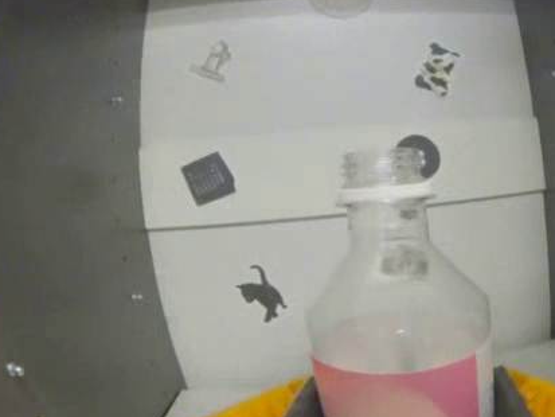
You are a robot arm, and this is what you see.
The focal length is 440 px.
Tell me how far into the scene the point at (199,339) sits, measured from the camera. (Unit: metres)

The point at (199,339) sits about 0.405 m away.

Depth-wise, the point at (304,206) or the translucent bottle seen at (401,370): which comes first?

The translucent bottle seen at (401,370) sits closer.

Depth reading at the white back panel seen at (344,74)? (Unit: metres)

Approximately 0.378 m.

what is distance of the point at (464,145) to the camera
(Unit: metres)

It's roughly 0.366 m from the lens.

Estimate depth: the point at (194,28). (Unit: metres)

Estimated at 0.391 m.

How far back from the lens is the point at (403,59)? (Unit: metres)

Roughly 0.371 m from the viewpoint.

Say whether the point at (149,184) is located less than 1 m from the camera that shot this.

yes

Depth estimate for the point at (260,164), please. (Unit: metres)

Approximately 0.388 m.

